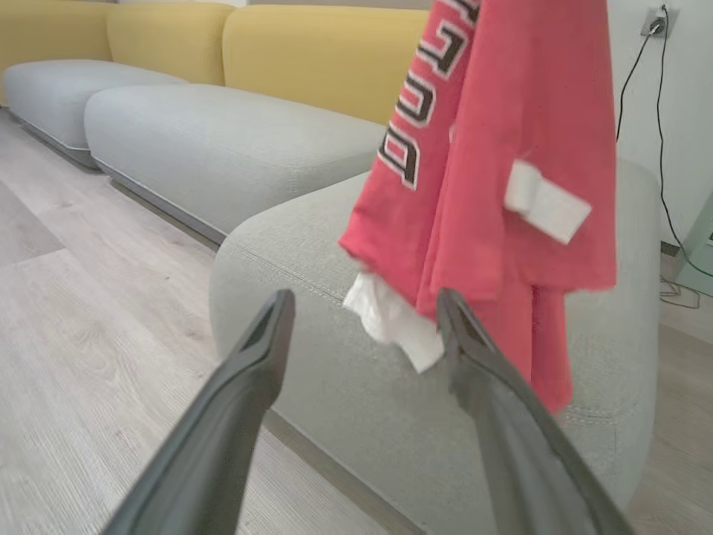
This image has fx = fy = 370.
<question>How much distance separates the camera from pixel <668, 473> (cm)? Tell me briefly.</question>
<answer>Depth: 59.6 cm.</answer>
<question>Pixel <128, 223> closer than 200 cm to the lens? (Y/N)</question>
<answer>Y</answer>
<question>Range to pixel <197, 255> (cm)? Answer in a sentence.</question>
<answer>The camera is 109.1 cm from pixel <197, 255>.</answer>
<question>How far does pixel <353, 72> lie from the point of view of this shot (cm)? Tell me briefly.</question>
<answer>Approximately 124.6 cm.</answer>
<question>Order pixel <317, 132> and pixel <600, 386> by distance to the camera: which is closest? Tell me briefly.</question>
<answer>pixel <600, 386></answer>
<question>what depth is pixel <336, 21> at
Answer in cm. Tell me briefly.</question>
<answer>Around 126.2 cm.</answer>
